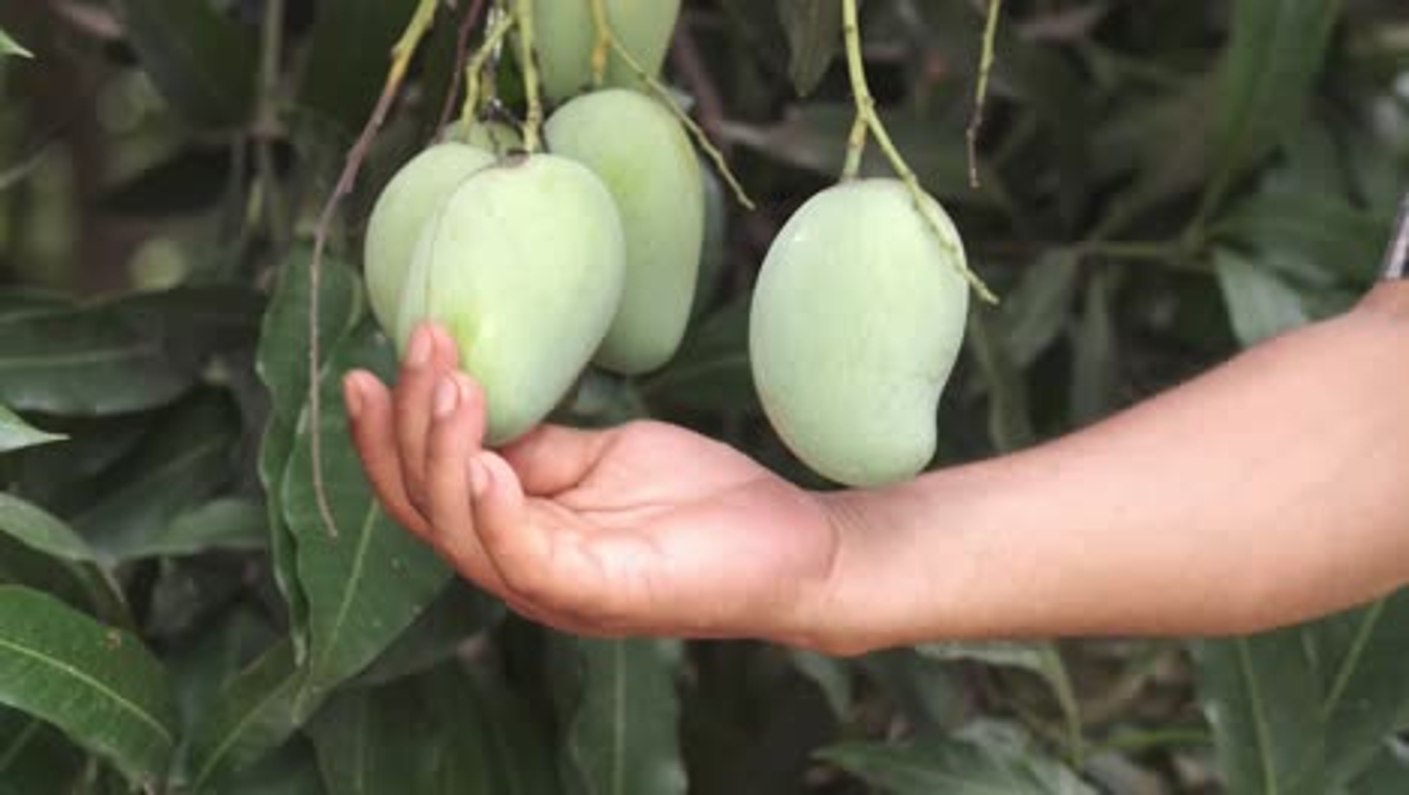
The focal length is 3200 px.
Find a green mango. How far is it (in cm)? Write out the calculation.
Pixel: (859, 332)
Edge pixels: (847, 483), (871, 182)
Size in pixels = sqrt((871 - 847)**2 + (483 - 182)**2) = 302 px
Actual size ~ 9.6 cm
Distance = focal length * actual size / size in pixels = 3200 * 9.6 / 302 = 101.7 cm
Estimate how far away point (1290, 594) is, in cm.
114.5
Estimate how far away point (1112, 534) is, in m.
1.128
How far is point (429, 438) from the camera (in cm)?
98.8
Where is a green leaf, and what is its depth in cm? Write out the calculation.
Pixel: (293, 399)
Edge pixels: (299, 657), (308, 251)
Size in pixels = sqrt((308 - 299)**2 + (657 - 251)**2) = 406 px
Actual size ~ 16.9 cm
Distance = focal length * actual size / size in pixels = 3200 * 16.9 / 406 = 133.2 cm
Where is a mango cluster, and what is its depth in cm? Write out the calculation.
Pixel: (546, 251)
Edge pixels: (383, 326), (702, 179)
Size in pixels = sqrt((702 - 383)**2 + (326 - 179)**2) = 351 px
Actual size ~ 11.1 cm
Distance = focal length * actual size / size in pixels = 3200 * 11.1 / 351 = 101.2 cm
